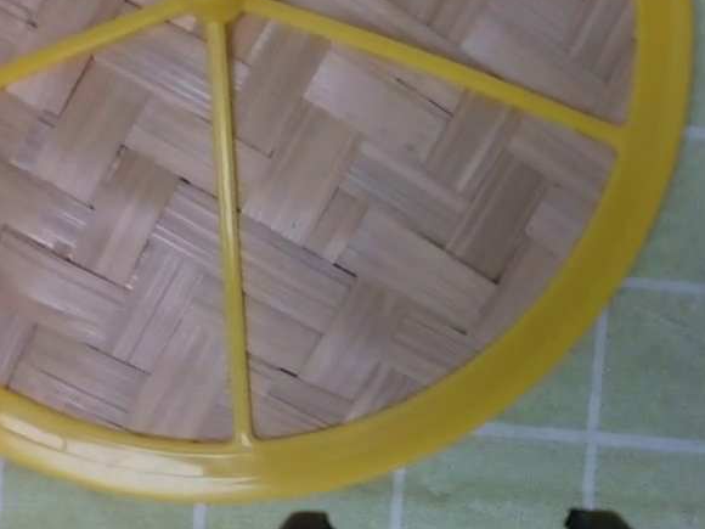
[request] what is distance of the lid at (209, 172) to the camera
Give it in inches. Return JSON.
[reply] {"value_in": 9.3}
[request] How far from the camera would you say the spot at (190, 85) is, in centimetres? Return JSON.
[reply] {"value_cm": 23.6}
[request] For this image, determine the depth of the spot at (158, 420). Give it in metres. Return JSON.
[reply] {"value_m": 0.244}
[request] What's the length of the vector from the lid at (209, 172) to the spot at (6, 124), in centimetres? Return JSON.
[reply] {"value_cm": 4.4}
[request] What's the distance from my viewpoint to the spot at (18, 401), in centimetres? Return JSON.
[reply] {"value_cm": 24.5}
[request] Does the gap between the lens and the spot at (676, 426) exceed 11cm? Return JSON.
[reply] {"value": true}
